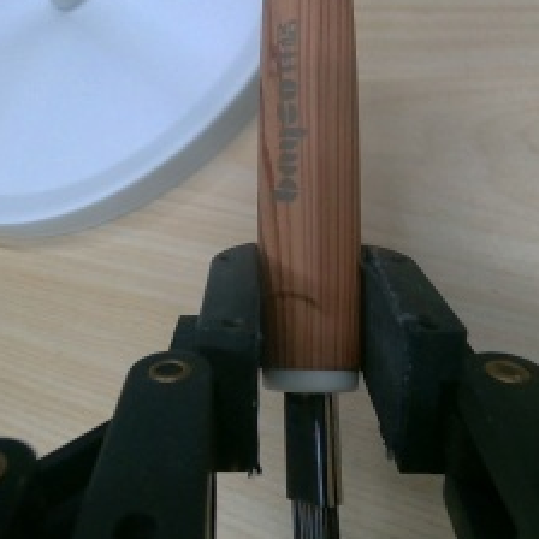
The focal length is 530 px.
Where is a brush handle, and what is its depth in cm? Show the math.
Location: (309, 169)
Opposite edges: (258, 179), (357, 179)
Span in the image = 357 - 258 = 99 px
True span ≈ 1.7 cm
Depth = focal length * true span / span in the image = 530 * 1.7 / 99 = 9.1 cm
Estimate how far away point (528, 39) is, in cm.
15.1
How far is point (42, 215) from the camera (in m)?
0.180
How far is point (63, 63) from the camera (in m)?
0.205
